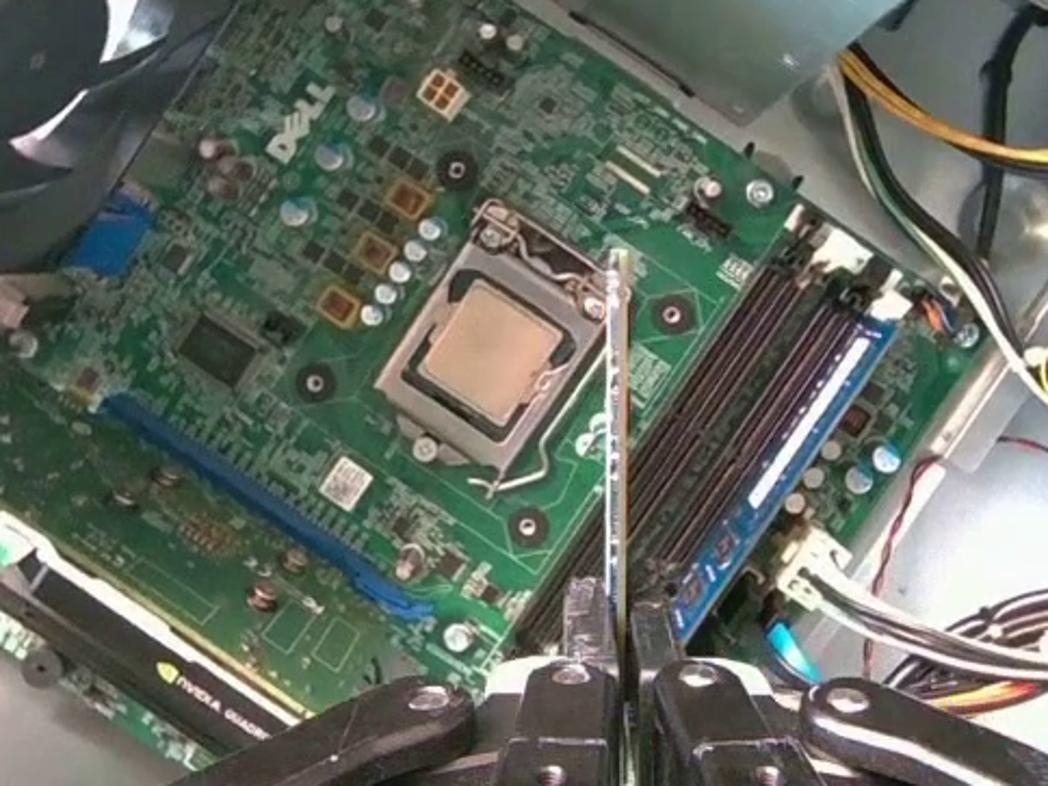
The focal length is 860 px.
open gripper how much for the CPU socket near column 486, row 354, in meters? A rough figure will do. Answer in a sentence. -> To grasp the CPU socket near column 486, row 354, the gripper must open about 0.05 meters.
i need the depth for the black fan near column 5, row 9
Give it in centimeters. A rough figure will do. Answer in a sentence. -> The z-distance from the camera to the black fan near column 5, row 9 is 14 centimeters.
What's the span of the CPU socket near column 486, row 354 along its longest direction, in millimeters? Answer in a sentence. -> Lengthwise, the CPU socket near column 486, row 354 comes in at around 67 millimeters.
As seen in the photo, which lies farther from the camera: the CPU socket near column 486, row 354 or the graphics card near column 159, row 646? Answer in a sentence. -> Looking at the CPU socket near column 486, row 354 and the graphics card near column 159, row 646, the one further back is the CPU socket.
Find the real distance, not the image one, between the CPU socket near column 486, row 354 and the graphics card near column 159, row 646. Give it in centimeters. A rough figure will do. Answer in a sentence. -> As the crow flies, the CPU socket near column 486, row 354 to the graphics card near column 159, row 646 is 11 centimeters.
